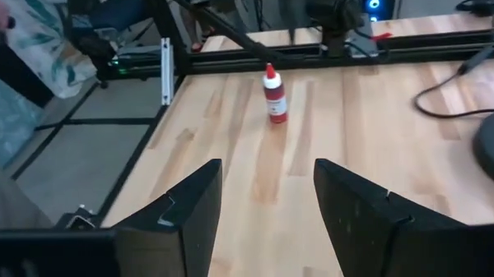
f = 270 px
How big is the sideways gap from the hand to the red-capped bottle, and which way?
0.032 metres to the right

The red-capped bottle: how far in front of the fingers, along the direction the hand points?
roughly 0.346 metres

